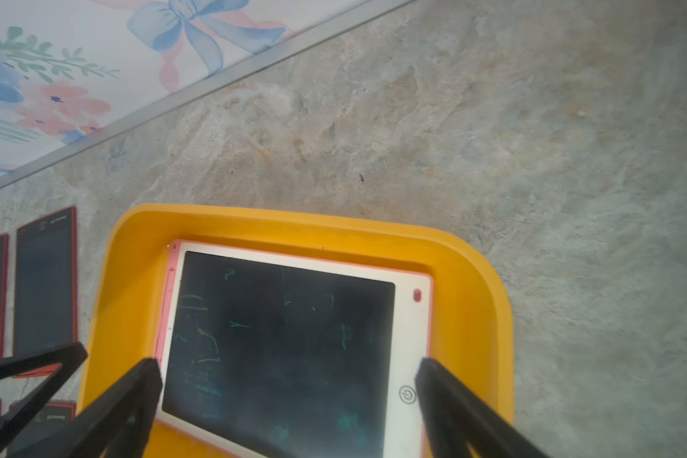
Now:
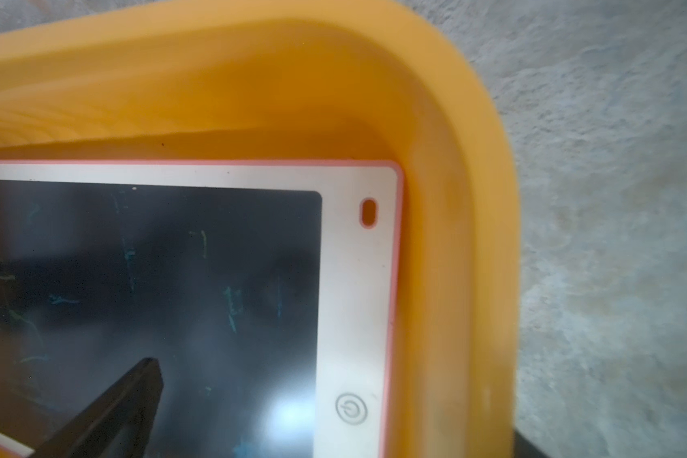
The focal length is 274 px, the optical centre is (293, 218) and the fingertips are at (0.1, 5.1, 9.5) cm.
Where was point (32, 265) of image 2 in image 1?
[220, 303]
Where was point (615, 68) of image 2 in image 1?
[592, 290]
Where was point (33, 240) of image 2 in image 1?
[225, 289]
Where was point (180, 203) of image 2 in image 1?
[320, 280]
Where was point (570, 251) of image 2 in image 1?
[563, 384]
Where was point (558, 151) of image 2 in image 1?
[559, 325]
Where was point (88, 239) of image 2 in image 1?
[263, 292]
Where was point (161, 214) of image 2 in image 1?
[309, 284]
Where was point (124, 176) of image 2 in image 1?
[291, 262]
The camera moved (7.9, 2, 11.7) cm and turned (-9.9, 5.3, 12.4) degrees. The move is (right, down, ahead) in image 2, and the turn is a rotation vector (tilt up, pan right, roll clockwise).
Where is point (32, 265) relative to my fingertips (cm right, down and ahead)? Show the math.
Same point in image 1: (220, 303)
Lens distortion: small
Corrected for the turn = (220, 303) rotated by (9.9, -5.3, -12.4) degrees = (211, 271)
Parallax in x = 211 - 32 = 179 px
Pixels from centre = 211 - 293 = -82 px
Depth = (focal length · move right - pixels from centre · move ahead) / parallax = (274 · 7.9 - (-82) · 11.7) / 179 = (2164.6 - (-959.4)) / 179 = 3124 / 179 = 17.5 cm
Right of the camera ≈ -16.8 cm
Down from the camera ≈ 2.8 cm
From the fingertips = (right, down, depth) - fingertips = (-16.8, 2.8, 17.5) - (0.1, 5.1, 9.5) = (-16.9, -2.3, 8.0) cm
Would the fingertips close on that exact spot? no
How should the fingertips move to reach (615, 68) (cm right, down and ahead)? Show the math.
Same point in image 1: (592, 290)
Lens distortion: small, but non-square pixels can throw off triangulation
Depth by eye ≈ 10.5 cm
Right of the camera ≈ 12.4 cm
Down from the camera ≈ -5.4 cm
From the fingertips = (right, down, depth) - fingertips = (12.4, -5.4, 10.5) - (0.1, 5.1, 9.5) = (12.3, -10.5, 1.0) cm
Would the fingertips close on that exact spot? no
